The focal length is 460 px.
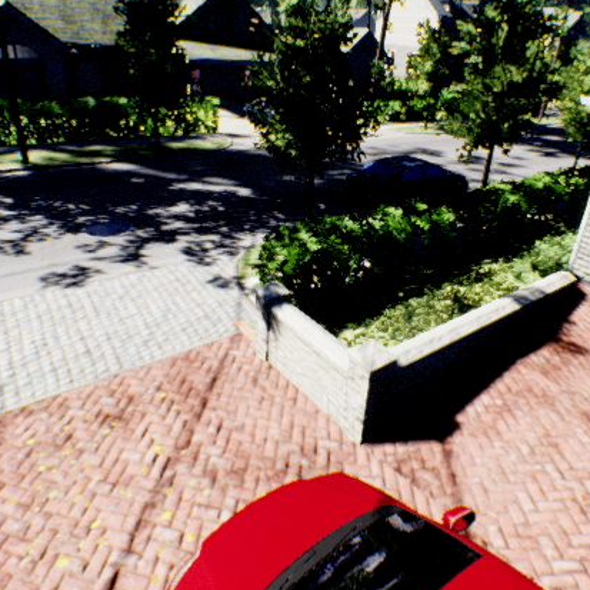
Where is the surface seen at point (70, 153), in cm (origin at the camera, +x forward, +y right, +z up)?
(1874, -882, 575)

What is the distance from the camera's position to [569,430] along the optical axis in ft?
18.7

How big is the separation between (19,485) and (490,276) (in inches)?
340

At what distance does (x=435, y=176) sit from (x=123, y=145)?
538 inches

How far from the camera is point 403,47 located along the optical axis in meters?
50.0

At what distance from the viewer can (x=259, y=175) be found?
17852 mm

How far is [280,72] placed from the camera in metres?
10.7

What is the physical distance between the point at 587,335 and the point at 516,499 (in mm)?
3850

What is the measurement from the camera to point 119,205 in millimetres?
14538

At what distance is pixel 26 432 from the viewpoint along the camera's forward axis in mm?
7076

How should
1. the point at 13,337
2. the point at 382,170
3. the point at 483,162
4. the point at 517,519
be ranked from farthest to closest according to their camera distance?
the point at 483,162, the point at 382,170, the point at 13,337, the point at 517,519

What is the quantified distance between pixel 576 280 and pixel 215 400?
23.3ft

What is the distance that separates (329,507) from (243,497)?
6.11 feet

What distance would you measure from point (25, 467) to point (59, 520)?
3.76 feet

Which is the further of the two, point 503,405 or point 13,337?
point 13,337

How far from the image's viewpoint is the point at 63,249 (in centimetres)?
1190

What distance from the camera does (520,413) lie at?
241 inches

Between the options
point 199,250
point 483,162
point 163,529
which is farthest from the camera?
point 483,162

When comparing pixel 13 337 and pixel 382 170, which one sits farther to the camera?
pixel 382 170

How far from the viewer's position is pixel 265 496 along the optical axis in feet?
14.9

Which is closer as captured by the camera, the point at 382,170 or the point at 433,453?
the point at 433,453

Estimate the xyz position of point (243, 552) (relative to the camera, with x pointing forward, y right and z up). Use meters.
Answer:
(3.92, -0.36, -1.94)

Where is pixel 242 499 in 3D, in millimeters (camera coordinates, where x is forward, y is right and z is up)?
(5687, -553, -2265)
